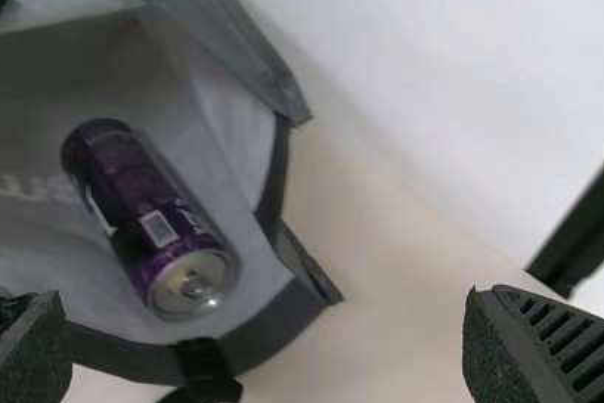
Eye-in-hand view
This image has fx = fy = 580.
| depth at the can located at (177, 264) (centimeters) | 31.4 |
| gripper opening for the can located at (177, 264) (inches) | 2.0 |
